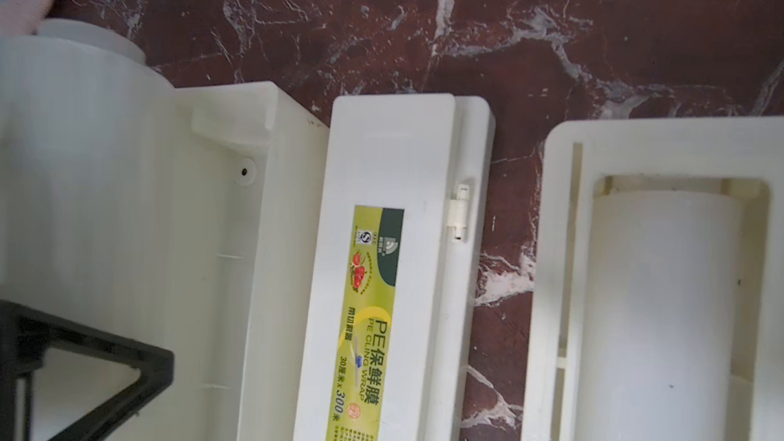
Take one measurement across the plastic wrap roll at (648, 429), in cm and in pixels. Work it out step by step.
True size ~ 5.3 cm
Edges: (576, 423), (723, 436)
Size in the image = sqrt((723 - 576)**2 + (436 - 423)**2) = 148 px
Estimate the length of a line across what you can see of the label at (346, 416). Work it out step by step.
True size ~ 2.9 cm
Edges: (328, 414), (379, 420)
Size in the image = sqrt((379 - 328)**2 + (420 - 414)**2) = 51 px
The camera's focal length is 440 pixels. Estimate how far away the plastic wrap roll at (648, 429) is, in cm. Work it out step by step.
Distance = focal length * true size / size in the image = 440 * 5.3 / 148 = 15.8 cm
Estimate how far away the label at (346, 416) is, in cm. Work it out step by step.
Distance = focal length * true size / size in the image = 440 * 2.9 / 51 = 25.0 cm
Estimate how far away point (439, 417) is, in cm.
23.1
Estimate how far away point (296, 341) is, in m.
0.258
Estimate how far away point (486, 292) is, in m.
0.249
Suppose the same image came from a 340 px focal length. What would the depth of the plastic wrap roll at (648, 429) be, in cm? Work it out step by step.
Distance = focal length * true size / size in the image = 340 * 5.3 / 148 = 12.2 cm
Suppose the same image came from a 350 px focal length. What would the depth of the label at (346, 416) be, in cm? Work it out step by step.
Distance = focal length * true size / size in the image = 350 * 2.9 / 51 = 19.9 cm
